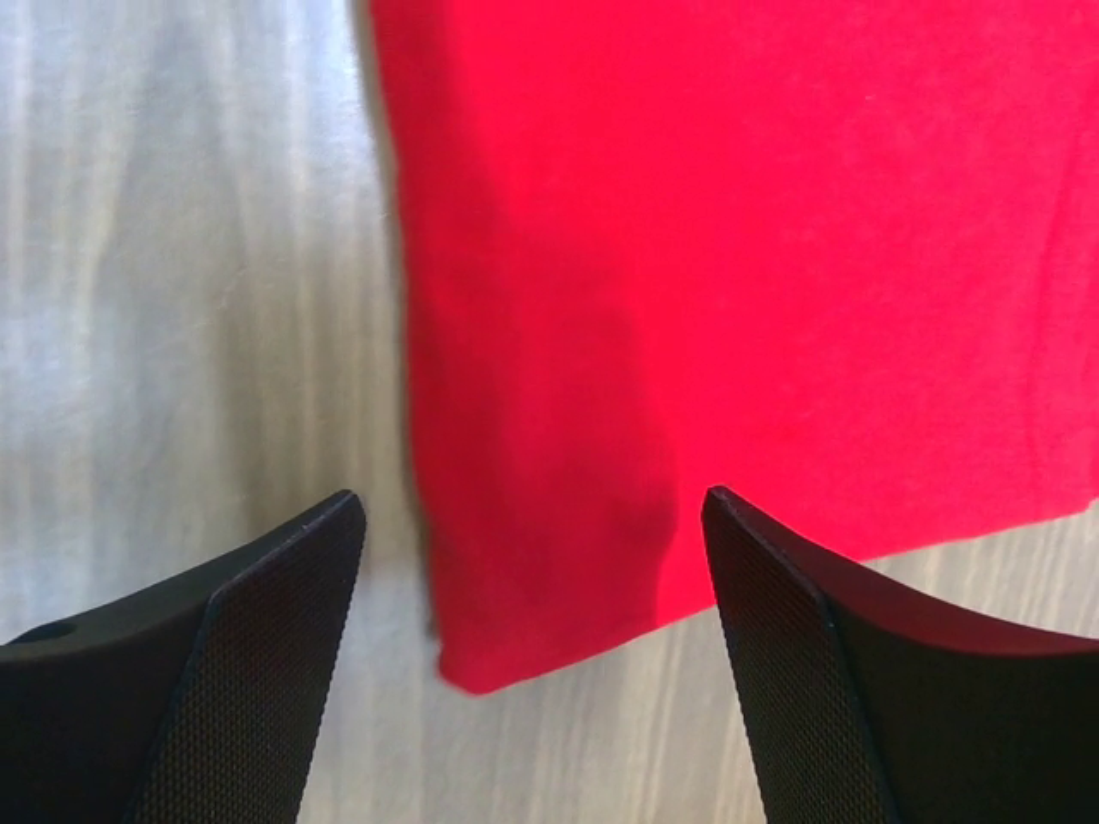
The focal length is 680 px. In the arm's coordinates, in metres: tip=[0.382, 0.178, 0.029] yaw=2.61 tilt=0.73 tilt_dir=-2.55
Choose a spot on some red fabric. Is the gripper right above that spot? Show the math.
Red fabric: at (765, 249)
Going straight down, the gripper lands at: (509, 486)
Gap right in the picture: about 0.069 m
Gap up in the picture: about 0.054 m
Picture right, in the arm's axes = (cos(yaw), sin(yaw)) = (cos(2.61), sin(2.61)) = (-0.862, 0.507)
Picture up, in the arm's axes = (-sin(yaw), cos(yaw)) = (-0.507, -0.862)
Move = gap right * picture right + gap up * picture up = 0.069 * (-0.862, 0.507) + 0.054 * (-0.507, -0.862) = (-0.087, -0.012) m
New position = tip + move = (0.382, 0.178) + (-0.087, -0.012) = (0.295, 0.166) m
Length of the move = sqrt((-0.087)^2 + (-0.012)^2) = 0.088 m
Lined up (within 0.02 m)? 0.088 >= 0.02, so no
